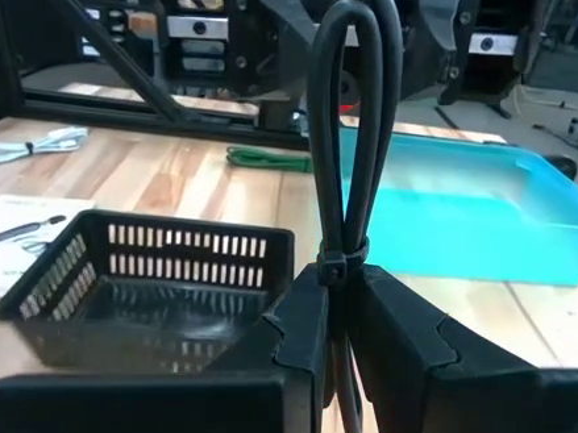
<question>Give the depth of the point at [468, 51] relative to the camera.
[A] 0.404 m
[B] 0.196 m</question>
<answer>B</answer>
<question>Based on this photo, what's the distance between the point at [348, 371] and the point at [96, 263]?
[A] 0.182 m
[B] 0.270 m</question>
<answer>B</answer>
<question>Compare the depth of the point at [96, 263] and the point at [15, 155]; which is closer to the camera?
[A] the point at [96, 263]
[B] the point at [15, 155]</question>
<answer>A</answer>
<question>From the camera's point of view, which is nearer: the point at [233, 119] or the point at [441, 386]?
[A] the point at [441, 386]
[B] the point at [233, 119]</question>
<answer>A</answer>
<question>Give me the depth of the point at [250, 46].
[A] 0.192 m
[B] 0.368 m</question>
<answer>A</answer>
<question>Estimate, in the real 3D scene, the distance from the point at [441, 386] to the point at [15, 155].
[A] 0.832 m
[B] 0.543 m</question>
<answer>B</answer>
<question>How far does the point at [348, 371] lie from the point of view of this shot?
[A] 0.100 m
[B] 0.051 m
[C] 0.026 m
[D] 0.013 m</question>
<answer>A</answer>
